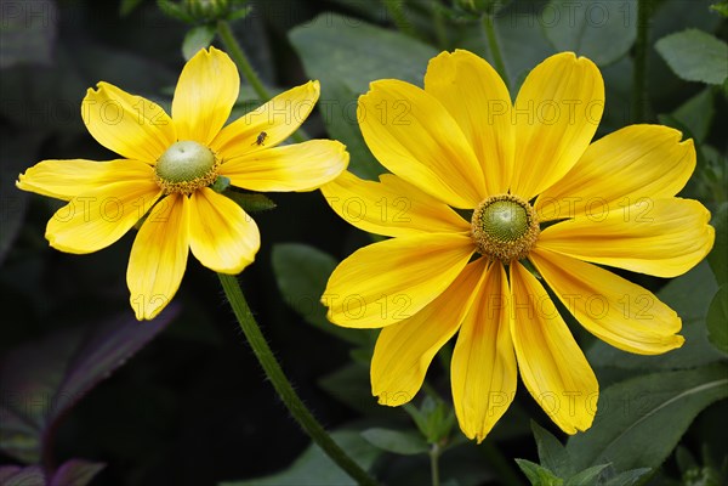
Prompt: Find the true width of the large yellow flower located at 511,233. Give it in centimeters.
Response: 10.0 centimeters

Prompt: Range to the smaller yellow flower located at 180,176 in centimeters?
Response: 42.0 centimeters

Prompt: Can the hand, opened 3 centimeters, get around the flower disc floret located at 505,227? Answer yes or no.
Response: yes

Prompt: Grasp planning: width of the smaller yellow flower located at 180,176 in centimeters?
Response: 7.8 centimeters

